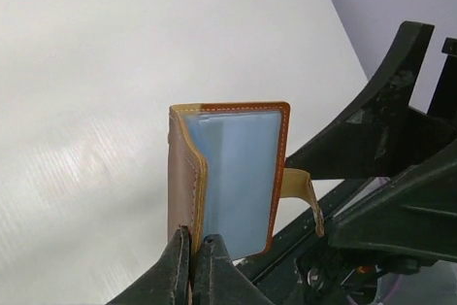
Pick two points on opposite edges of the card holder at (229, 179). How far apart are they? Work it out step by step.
Physical size ≈ 9.5 cm
Edges: (242, 103), (246, 255)
Size in the image = sqrt((246 - 242)^2 + (255 - 103)^2) = 152 px
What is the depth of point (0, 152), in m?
0.33
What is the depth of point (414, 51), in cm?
22.2
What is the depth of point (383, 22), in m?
0.68
